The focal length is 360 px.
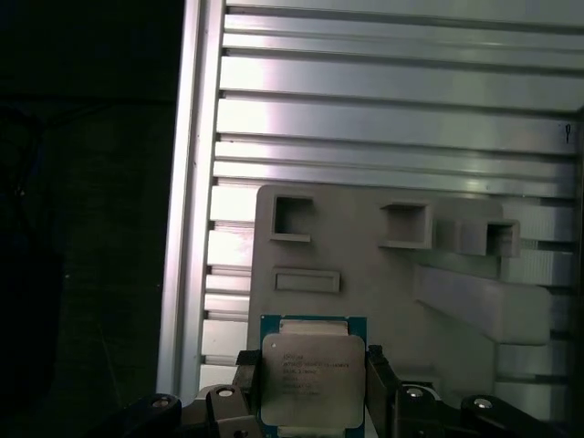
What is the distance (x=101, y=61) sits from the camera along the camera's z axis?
1.171 meters

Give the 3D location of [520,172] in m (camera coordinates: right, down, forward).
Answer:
(0.209, -0.045, 0.326)

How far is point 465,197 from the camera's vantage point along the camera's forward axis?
0.320 metres

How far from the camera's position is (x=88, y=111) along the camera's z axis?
45.54 inches

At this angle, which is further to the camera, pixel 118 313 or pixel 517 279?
pixel 118 313

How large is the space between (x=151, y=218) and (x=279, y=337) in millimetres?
1107

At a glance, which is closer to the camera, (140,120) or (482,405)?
(482,405)

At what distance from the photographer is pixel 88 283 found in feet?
3.793

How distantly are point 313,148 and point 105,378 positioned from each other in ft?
3.815

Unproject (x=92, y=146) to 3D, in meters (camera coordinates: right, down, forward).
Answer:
(-0.645, -0.249, 1.173)

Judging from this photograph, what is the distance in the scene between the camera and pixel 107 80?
1171mm

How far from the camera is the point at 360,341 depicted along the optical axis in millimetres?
149

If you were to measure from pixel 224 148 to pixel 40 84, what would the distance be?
1202 mm

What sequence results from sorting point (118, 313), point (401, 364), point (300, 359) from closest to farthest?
point (300, 359), point (401, 364), point (118, 313)

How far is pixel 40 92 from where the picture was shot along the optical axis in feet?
3.861

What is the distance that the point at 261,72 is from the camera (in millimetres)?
330

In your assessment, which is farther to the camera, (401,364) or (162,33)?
(162,33)

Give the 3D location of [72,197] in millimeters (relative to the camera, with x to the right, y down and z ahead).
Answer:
(-709, -82, 1170)

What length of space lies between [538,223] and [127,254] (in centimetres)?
112.7

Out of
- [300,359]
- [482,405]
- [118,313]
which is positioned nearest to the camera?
[482,405]

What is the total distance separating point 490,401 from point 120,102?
51.32 inches

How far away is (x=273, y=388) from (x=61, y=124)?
51.28 inches

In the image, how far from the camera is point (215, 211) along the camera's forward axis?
32.6 cm
